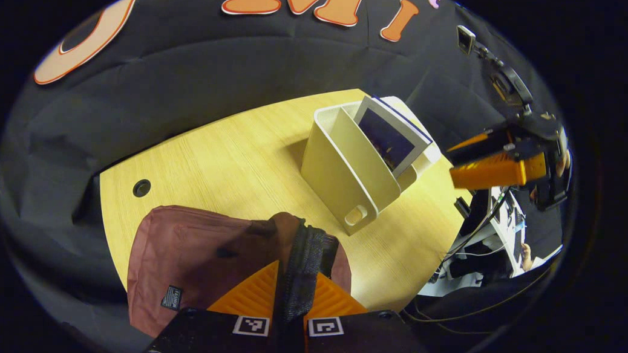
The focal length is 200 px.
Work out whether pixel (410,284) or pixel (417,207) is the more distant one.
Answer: pixel (417,207)
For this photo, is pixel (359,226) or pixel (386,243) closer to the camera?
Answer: pixel (359,226)
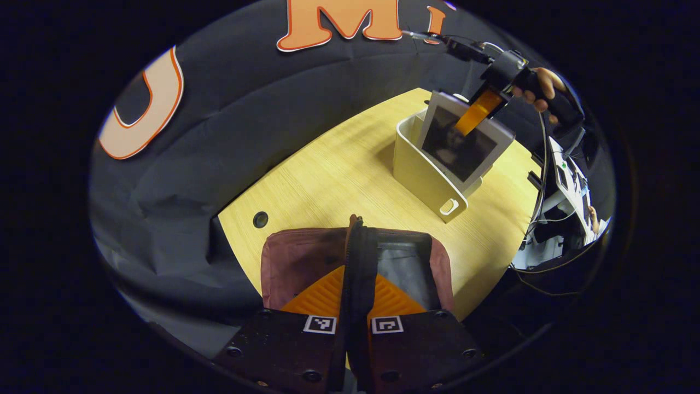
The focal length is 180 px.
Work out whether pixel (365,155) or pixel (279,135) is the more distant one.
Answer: pixel (365,155)
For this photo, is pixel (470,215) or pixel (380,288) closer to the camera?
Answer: pixel (380,288)
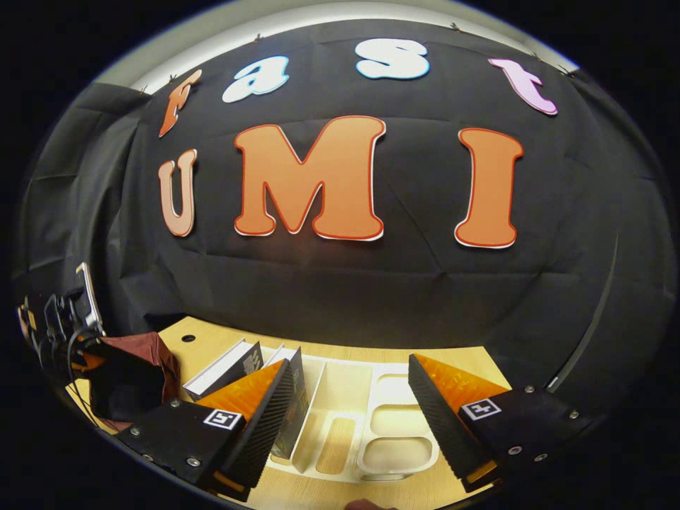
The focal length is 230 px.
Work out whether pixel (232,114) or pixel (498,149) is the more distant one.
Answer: pixel (232,114)
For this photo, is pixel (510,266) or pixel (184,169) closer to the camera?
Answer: pixel (510,266)
